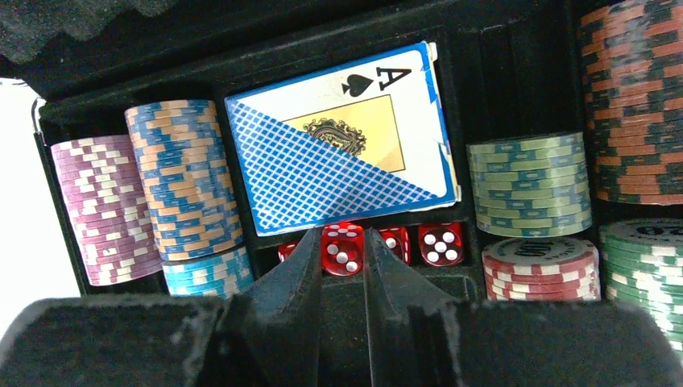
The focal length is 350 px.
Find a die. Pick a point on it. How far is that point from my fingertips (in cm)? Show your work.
Where the fingertips would meet: at (342, 235), depth ≈ 14.9 cm
Die: at (342, 241), depth ≈ 13.7 cm
Ahead = object depth - fingertip depth = 13.7 - 14.9 = -1.2 cm
Right of the fingertips ≈ 0.0 cm
Down from the fingertips ≈ 0.1 cm
Straight-line distance = √(ahead² + right² + down²) = √((-1.2)² + 0.0² + 0.1²) = 1.2 cm
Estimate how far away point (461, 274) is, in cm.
14.7
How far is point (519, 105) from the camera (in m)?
0.136
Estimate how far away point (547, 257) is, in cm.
12.5
